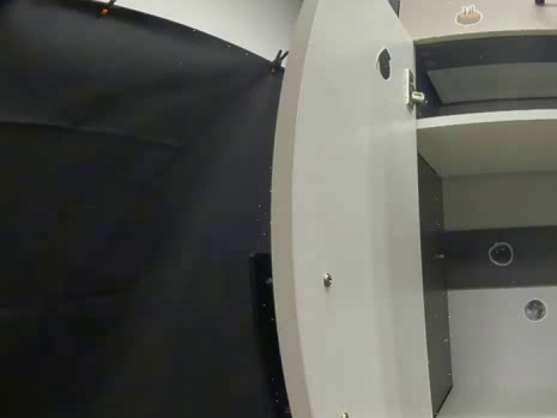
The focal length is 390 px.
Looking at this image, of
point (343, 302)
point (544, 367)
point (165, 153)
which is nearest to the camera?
point (343, 302)

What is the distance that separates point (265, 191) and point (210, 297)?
1.098 feet

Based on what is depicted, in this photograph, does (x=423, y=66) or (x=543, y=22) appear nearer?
(x=543, y=22)

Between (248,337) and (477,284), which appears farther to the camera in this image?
(248,337)

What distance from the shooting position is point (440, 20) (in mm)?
421

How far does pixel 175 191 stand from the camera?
84.5cm

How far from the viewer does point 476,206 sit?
569mm

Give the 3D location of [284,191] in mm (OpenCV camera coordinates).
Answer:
(3, -10, 206)

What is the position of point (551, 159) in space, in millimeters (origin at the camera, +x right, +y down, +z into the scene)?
(370, -99, 451)

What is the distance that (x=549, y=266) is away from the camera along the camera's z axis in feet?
1.613

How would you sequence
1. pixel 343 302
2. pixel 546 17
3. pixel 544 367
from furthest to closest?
pixel 544 367, pixel 546 17, pixel 343 302

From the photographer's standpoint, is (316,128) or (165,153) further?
(165,153)

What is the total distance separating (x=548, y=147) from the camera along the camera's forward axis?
41.1cm

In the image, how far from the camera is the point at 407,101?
390mm

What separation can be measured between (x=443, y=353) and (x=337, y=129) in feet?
1.491

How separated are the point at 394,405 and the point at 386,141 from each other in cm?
25.4

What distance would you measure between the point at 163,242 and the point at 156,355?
10.08 inches

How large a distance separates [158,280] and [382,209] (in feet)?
2.017

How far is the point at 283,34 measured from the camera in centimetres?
146.9

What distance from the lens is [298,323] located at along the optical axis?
0.617 ft

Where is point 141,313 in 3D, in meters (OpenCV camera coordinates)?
(-0.303, 0.208, 0.752)

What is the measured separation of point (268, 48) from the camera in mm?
1405
